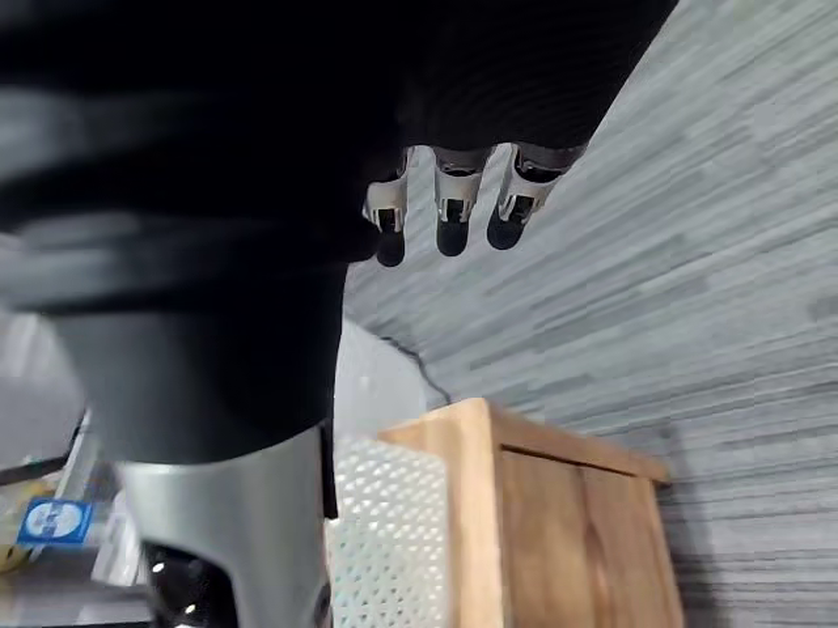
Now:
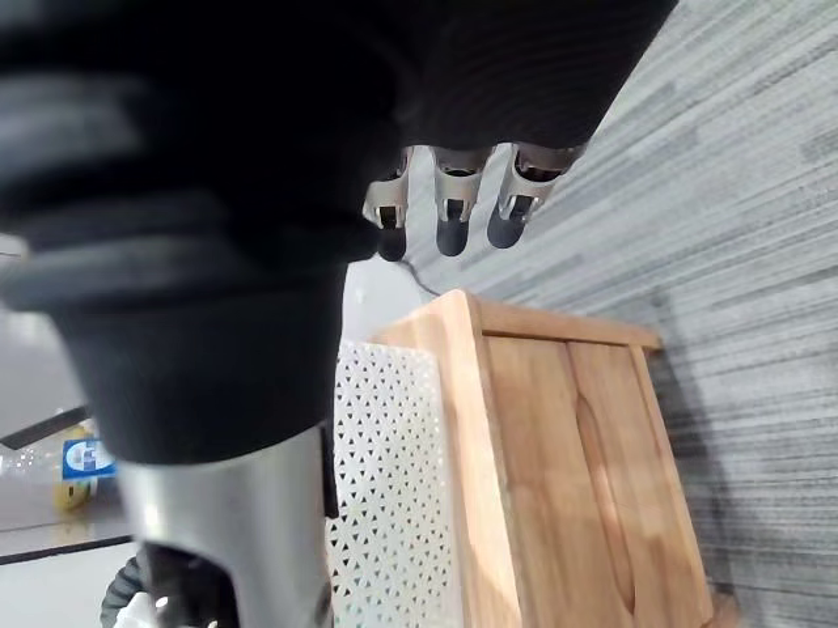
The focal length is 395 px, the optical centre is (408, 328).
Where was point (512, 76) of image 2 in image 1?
on the gripper
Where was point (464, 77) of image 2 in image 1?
on the gripper
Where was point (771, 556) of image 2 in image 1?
out of view
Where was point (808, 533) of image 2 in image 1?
out of view
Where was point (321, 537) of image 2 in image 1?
on the gripper
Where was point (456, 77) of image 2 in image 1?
on the gripper
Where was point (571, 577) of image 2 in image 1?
out of view
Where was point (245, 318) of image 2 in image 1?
on the gripper
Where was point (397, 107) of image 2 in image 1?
on the gripper
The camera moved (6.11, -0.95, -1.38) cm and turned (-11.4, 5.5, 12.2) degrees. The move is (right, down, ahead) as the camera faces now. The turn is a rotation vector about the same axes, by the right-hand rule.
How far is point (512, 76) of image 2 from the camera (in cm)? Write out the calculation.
In image 1: it moves with the camera, so can't triangulate
Depth by eye ≈ 6.6 cm
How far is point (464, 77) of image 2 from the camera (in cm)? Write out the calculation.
In image 1: it moves with the camera, so can't triangulate
Depth by eye ≈ 6.6 cm
